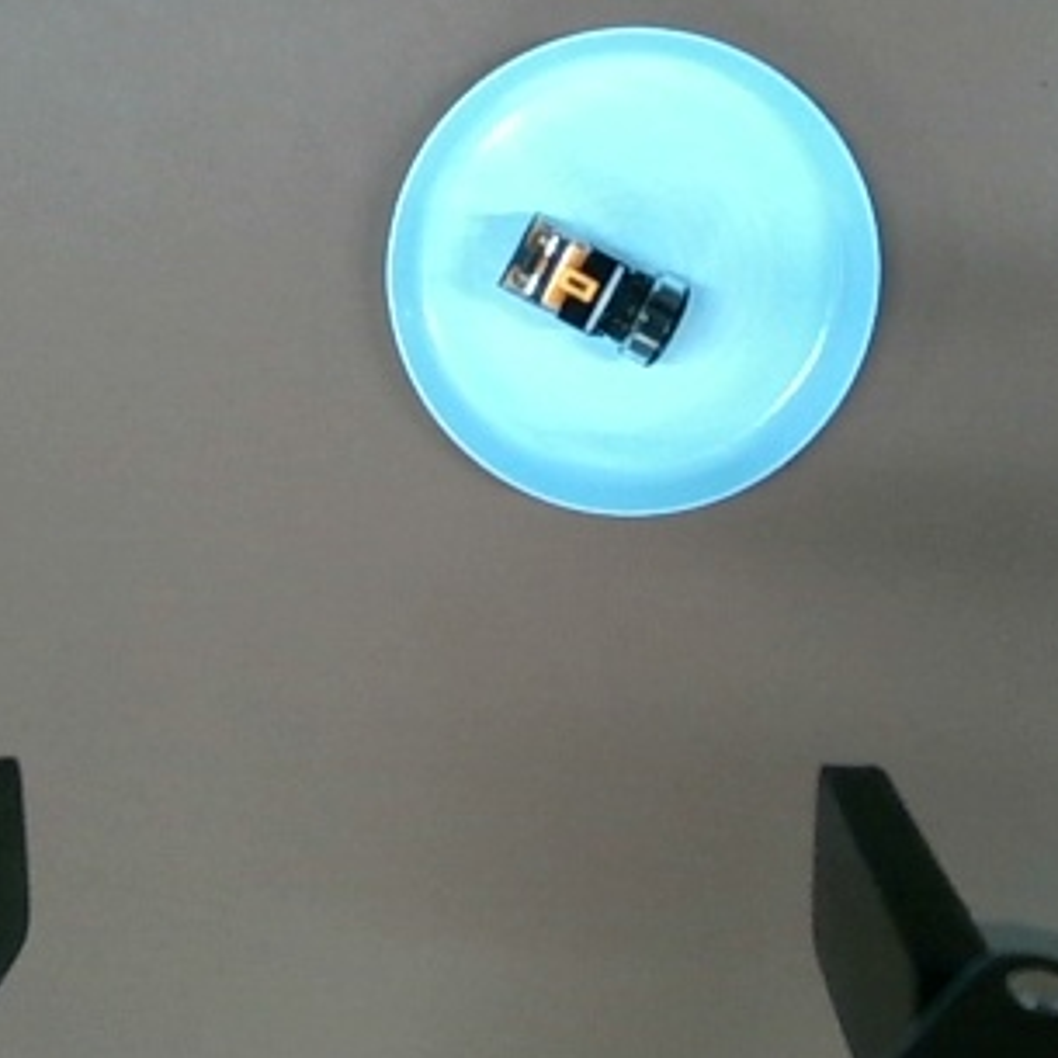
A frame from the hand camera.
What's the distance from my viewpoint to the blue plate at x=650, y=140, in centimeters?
~51.5 centimeters.
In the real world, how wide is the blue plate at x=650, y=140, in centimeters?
~18.7 centimeters.
